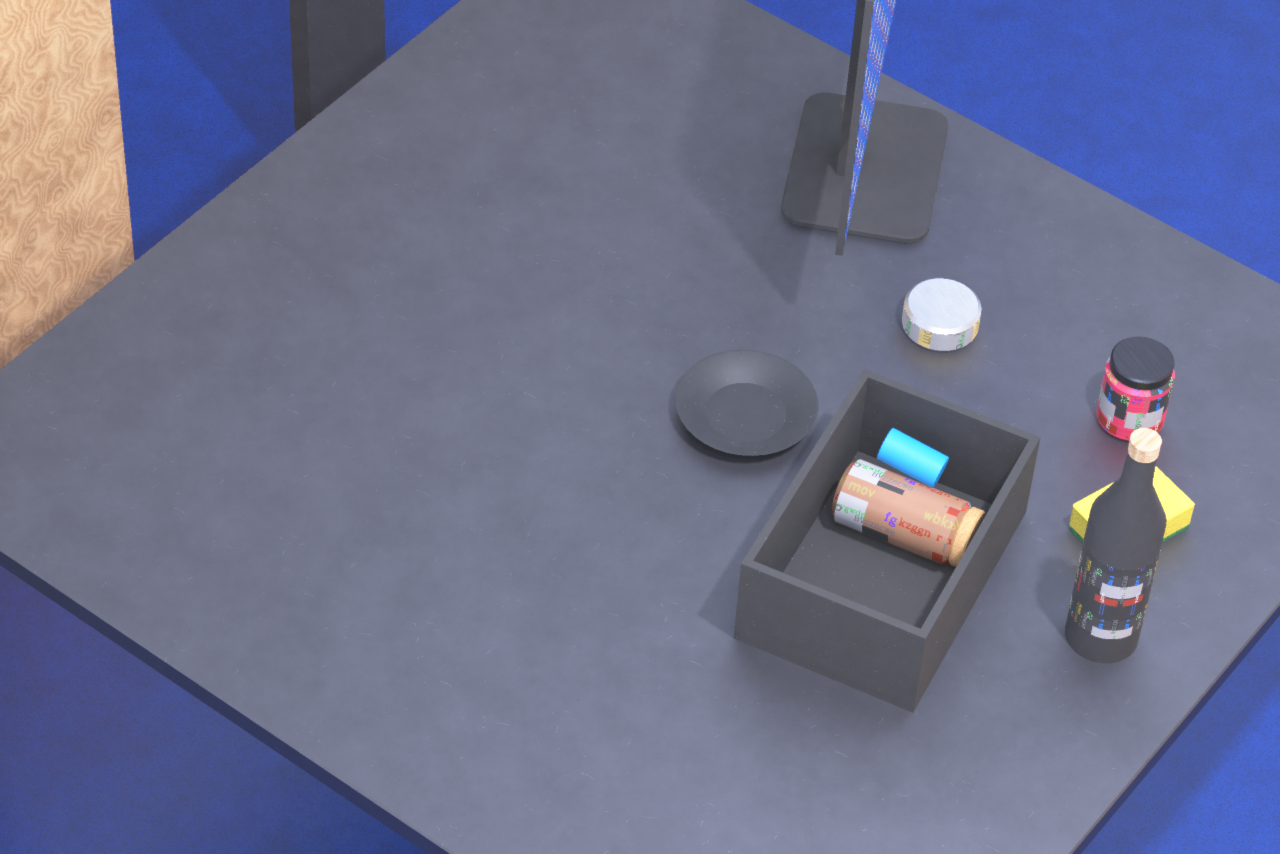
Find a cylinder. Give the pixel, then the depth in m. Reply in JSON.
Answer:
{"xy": [912, 457], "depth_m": 3.598}

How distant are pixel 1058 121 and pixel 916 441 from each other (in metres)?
1.64

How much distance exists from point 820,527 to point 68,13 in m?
1.26

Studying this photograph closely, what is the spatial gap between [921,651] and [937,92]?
1899 mm

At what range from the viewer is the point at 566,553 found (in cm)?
361.6

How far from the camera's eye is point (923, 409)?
3631 millimetres

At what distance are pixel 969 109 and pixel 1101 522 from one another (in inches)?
71.85

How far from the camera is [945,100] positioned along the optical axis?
5164 mm

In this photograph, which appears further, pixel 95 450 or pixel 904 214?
pixel 904 214

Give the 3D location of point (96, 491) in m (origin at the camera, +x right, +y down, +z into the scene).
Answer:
(-0.568, 0.067, 3.645)

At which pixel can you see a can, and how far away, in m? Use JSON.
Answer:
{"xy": [941, 314], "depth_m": 3.820}

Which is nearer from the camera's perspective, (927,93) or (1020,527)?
(1020,527)

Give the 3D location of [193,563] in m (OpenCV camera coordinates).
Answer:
(-0.459, 0.140, 3.586)

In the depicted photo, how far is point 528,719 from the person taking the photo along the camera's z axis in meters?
3.47

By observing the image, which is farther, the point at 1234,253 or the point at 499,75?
the point at 1234,253

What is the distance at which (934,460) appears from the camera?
11.800 feet

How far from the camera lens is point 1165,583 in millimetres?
3624

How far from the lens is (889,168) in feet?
13.14

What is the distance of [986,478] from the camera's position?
12.004ft
